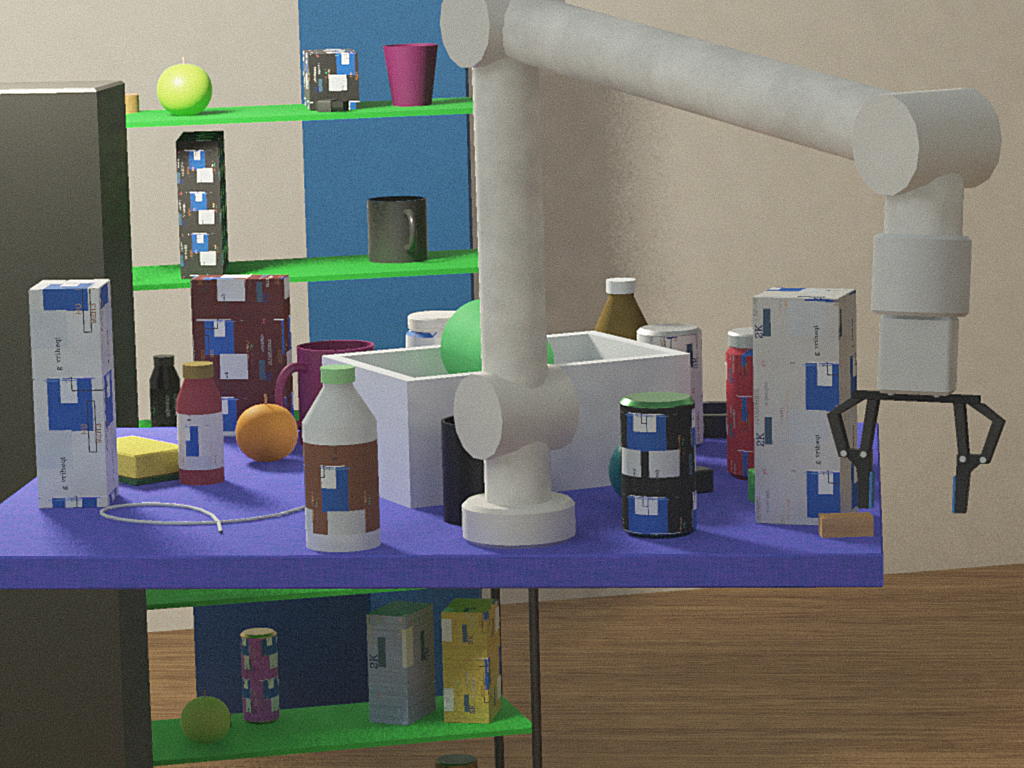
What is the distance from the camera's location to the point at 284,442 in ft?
11.06

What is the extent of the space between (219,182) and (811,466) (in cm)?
183.2

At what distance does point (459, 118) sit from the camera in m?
5.81

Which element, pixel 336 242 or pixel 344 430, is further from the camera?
pixel 336 242

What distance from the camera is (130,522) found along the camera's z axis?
309.1 cm

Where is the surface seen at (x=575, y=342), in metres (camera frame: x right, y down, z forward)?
(0.064, -0.042, 3.395)

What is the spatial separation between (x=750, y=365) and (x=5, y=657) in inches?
58.78

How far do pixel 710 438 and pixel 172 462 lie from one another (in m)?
0.56

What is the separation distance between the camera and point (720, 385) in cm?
681.3

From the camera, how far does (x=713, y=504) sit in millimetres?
3111

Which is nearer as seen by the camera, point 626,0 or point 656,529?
point 656,529

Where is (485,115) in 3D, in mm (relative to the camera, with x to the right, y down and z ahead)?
(-23, -231, 2898)

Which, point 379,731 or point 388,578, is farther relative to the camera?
point 379,731

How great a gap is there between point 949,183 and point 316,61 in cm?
231.4

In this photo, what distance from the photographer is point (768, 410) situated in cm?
299.5

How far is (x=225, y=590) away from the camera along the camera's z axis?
477.1 cm

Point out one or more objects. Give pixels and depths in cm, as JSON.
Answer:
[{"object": "bottle", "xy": [200, 426], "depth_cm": 326.6}]

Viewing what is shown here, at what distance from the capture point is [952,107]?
249.6 cm
